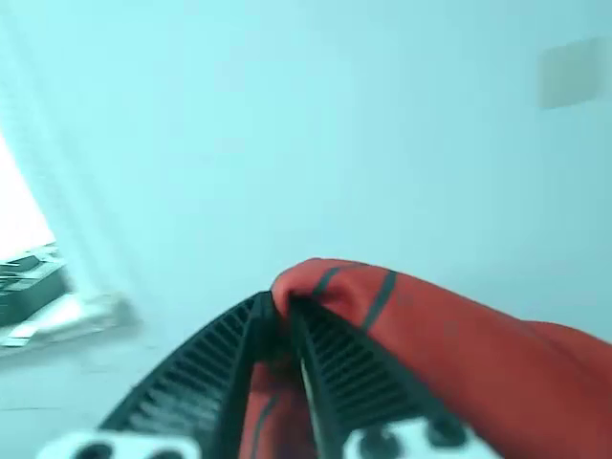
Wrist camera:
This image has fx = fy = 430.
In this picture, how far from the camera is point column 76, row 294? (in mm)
547 millimetres

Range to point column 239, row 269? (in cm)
53.3 centimetres

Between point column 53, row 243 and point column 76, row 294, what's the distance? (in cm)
6.9 centimetres

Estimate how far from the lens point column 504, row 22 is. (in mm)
434 millimetres

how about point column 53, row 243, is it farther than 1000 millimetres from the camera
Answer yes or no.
no

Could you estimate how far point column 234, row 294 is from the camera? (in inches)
21.2 inches

